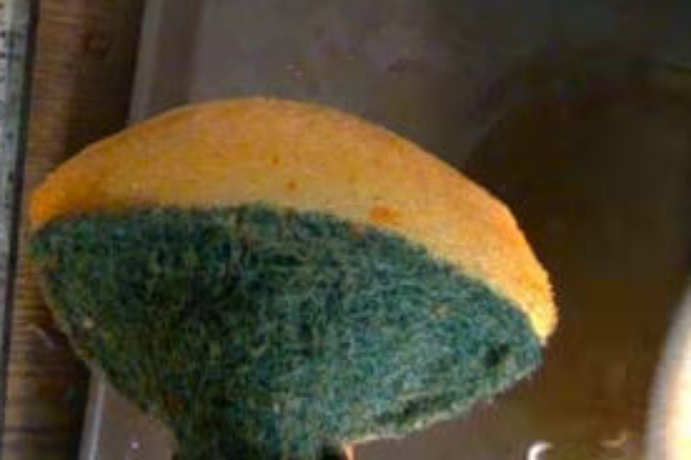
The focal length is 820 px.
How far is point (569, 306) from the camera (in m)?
0.214
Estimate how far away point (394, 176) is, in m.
0.080
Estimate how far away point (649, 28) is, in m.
0.217
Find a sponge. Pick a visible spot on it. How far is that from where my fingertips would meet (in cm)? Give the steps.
Where the fingertips would meet: pixel (261, 459), depth ≈ 9.5 cm
Sponge: pixel (296, 283), depth ≈ 7.2 cm
Ahead = object depth - fingertip depth = 7.2 - 9.5 = -2.3 cm
Right of the fingertips ≈ 0.3 cm
Down from the fingertips ≈ -2.4 cm
Straight-line distance = √(ahead² + right² + down²) = √((-2.3)² + 0.3² + (-2.4)²) = 3.3 cm
